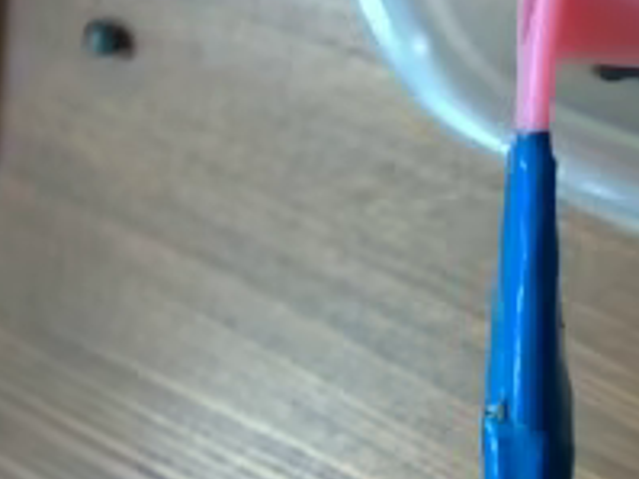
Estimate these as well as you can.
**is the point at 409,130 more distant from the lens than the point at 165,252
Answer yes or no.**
No.

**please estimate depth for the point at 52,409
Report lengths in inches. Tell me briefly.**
Depth: 12.7 inches.

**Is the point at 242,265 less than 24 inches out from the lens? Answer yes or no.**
Yes.

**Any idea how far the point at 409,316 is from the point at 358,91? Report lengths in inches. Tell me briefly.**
About 2.1 inches.

